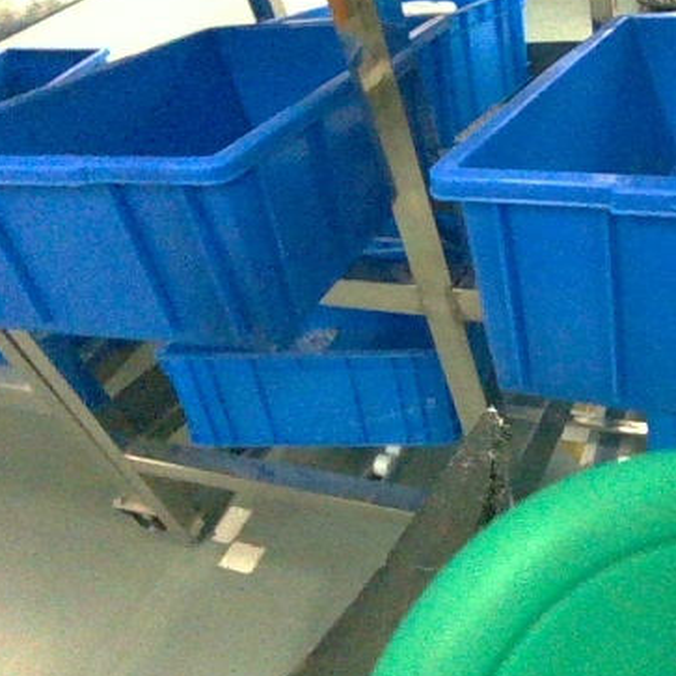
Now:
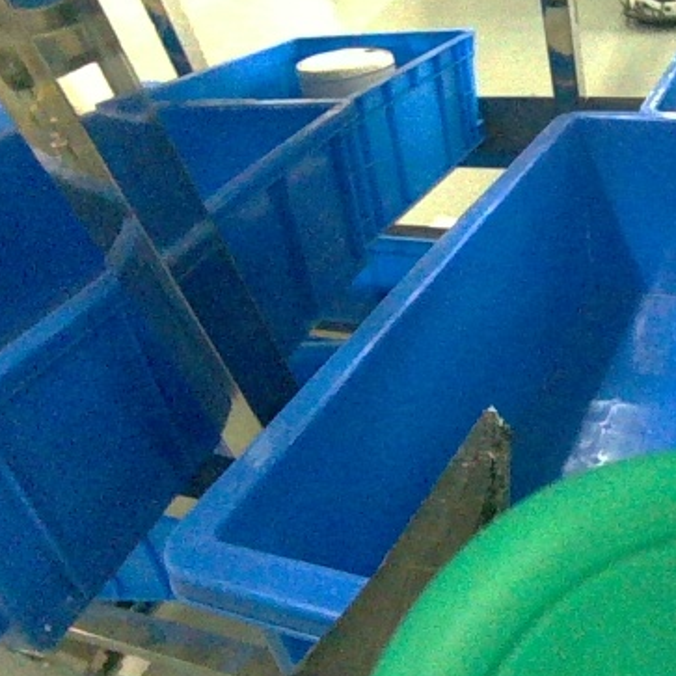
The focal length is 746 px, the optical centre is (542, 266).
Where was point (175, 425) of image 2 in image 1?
[344, 220]
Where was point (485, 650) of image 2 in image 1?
on the gripper
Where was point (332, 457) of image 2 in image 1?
[503, 162]
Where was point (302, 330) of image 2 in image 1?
hidden
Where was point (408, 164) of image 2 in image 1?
[478, 84]
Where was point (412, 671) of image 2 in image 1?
on the gripper
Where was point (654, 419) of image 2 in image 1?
out of view
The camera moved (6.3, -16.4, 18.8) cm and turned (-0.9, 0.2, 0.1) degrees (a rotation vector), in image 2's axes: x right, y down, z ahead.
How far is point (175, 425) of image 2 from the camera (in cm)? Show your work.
In image 1: (344, 220)
Lens distortion: small
Corrected for the turn = (344, 220) rotated by (0.9, -0.2, -0.1) degrees = (341, 209)
Shift in y = 209 − 425 = -216 px
Pixels from centre = 209 − 266 = -57 px
Depth = (focal length × move down − pixels from centre × move ahead) ÷ shift = (746 × (-16.4) − (-57) × 18.8) ÷ (-216) = (-12234.4 − (-1071.6)) ÷ (-216) = -11162.8 ÷ (-216) = 51.7 cm
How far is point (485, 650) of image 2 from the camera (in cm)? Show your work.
In image 1: it moves with the camera, so can't triangulate
Depth by eye ≈ 6.8 cm
